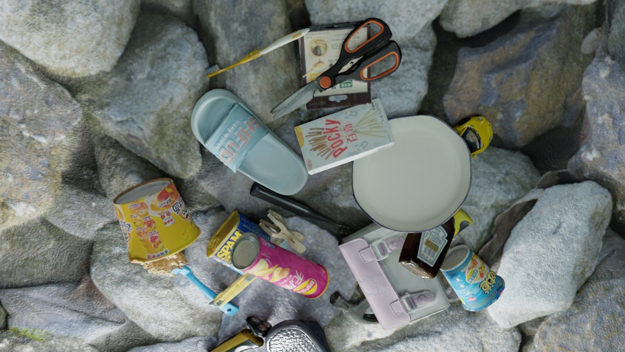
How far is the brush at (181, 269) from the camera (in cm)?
114.7
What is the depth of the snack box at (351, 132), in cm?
100.0
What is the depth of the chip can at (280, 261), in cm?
107.9
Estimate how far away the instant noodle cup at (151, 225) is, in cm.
102.1
